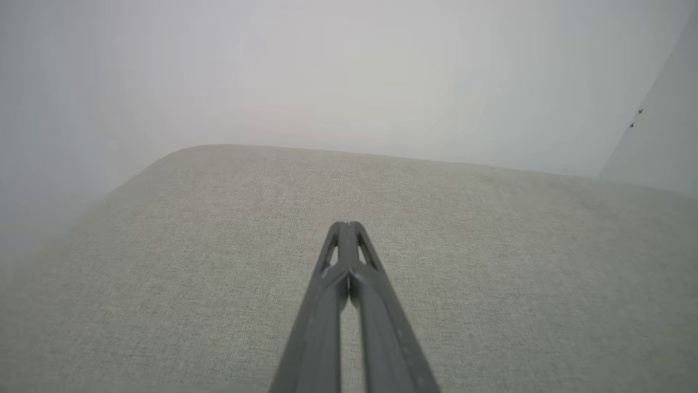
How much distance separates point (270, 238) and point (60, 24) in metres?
0.661

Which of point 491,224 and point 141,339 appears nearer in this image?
point 141,339

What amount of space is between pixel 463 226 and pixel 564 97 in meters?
0.531

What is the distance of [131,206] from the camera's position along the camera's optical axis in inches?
13.44

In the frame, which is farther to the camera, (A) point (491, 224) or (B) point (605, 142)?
(B) point (605, 142)

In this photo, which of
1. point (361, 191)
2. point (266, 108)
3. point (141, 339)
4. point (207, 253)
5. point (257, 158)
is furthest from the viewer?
point (266, 108)

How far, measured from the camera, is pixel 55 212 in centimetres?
66.2

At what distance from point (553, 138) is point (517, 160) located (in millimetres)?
96

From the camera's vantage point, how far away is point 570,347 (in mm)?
208

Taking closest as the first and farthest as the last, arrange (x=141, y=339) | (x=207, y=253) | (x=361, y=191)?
(x=141, y=339)
(x=207, y=253)
(x=361, y=191)

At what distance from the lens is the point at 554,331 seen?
21.8 centimetres

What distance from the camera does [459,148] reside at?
0.669m

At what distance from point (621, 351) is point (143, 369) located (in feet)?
1.220

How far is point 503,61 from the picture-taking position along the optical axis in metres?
0.563

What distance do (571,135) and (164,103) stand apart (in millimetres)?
980

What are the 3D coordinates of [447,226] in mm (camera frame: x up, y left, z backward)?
(-46, -119, -316)

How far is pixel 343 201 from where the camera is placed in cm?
35.0

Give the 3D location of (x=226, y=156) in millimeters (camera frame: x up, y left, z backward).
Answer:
(55, 215, -476)

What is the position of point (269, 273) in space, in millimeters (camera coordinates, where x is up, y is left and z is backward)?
(-80, 72, -249)

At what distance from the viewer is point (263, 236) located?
290 millimetres

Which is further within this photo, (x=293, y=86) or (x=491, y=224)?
(x=293, y=86)

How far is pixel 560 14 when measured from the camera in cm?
51.3

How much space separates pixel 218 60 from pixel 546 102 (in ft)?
2.428
